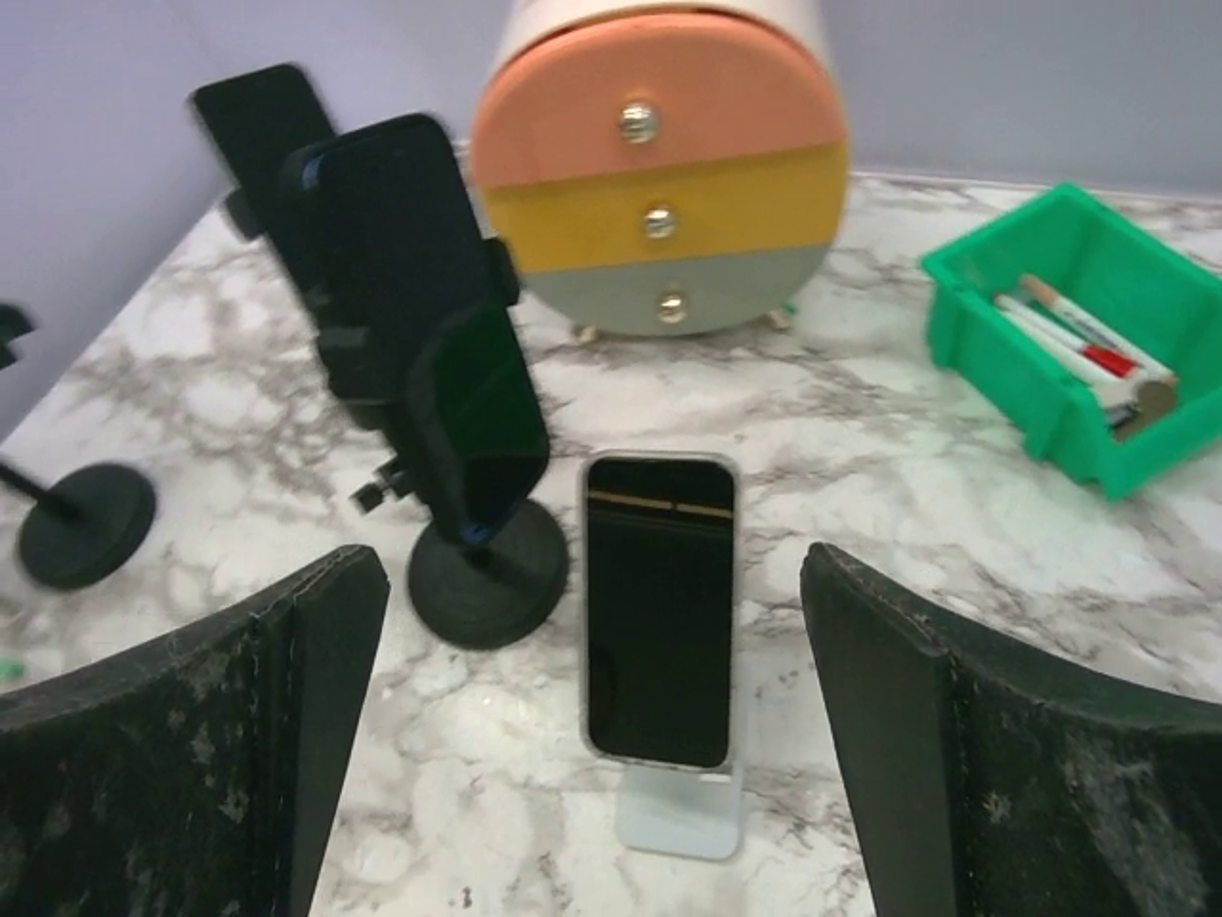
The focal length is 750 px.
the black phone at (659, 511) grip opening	0.069 metres
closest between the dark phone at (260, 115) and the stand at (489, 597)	The dark phone
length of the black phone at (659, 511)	0.146 metres
